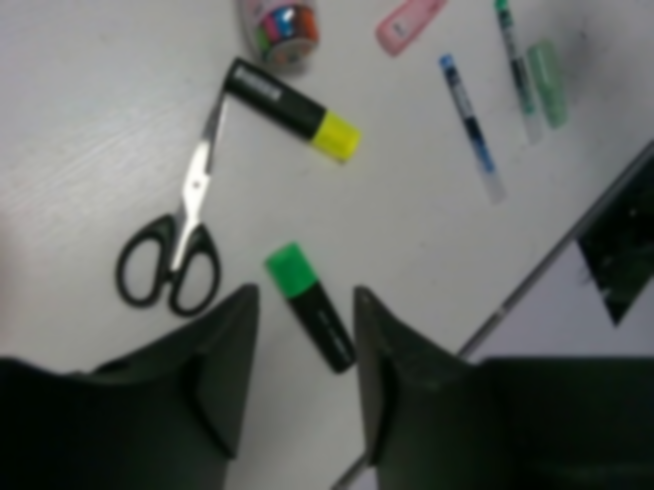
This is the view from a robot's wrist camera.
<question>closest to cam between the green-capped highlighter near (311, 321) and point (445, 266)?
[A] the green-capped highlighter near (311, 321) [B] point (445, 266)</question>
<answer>[A]</answer>
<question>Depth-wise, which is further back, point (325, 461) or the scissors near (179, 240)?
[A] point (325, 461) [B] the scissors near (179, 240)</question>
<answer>[A]</answer>
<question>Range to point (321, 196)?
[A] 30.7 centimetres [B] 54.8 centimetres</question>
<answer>[A]</answer>
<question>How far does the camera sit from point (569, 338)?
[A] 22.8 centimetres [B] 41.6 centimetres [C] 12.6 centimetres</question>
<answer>[B]</answer>
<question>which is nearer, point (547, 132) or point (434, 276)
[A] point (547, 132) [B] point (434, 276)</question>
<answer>[B]</answer>
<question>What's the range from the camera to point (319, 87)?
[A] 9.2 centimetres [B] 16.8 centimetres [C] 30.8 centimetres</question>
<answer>[C]</answer>
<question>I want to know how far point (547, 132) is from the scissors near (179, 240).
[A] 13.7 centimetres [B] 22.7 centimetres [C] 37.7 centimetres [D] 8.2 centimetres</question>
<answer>[C]</answer>
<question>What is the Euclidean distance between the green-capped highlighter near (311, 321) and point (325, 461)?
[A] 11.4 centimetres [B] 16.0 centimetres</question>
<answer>[A]</answer>
